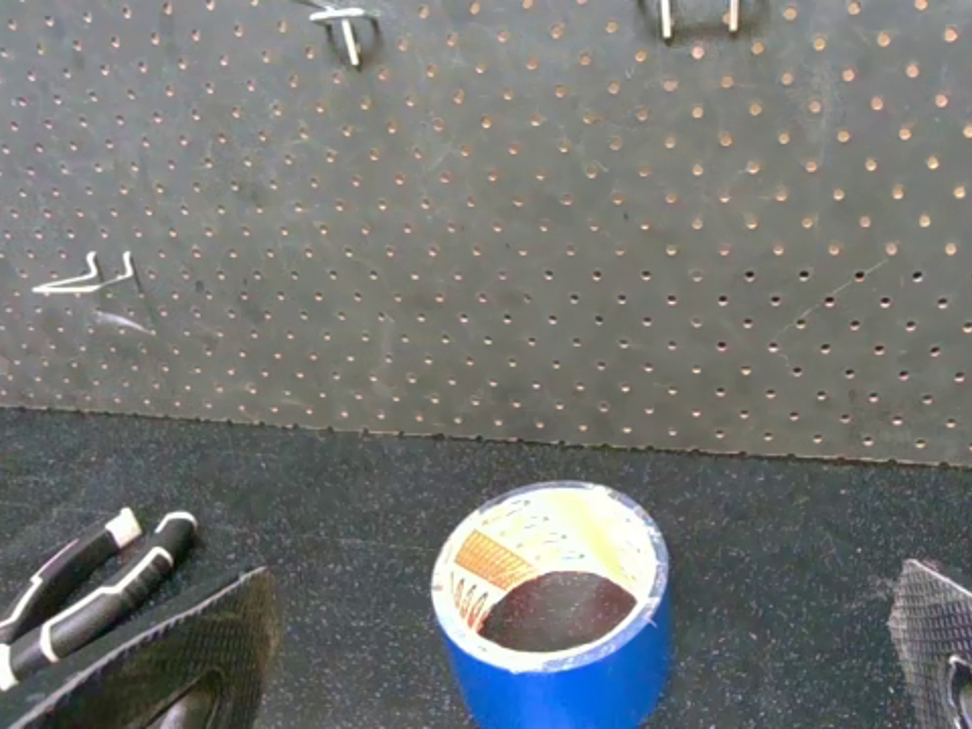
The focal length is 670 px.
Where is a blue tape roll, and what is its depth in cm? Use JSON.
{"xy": [582, 687], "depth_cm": 21.4}
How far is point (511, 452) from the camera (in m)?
0.40
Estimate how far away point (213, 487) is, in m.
0.39
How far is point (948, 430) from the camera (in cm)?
34.2
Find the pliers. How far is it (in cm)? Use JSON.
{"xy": [33, 638], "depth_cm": 29.5}
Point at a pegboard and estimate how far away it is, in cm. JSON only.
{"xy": [829, 231], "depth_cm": 31.4}
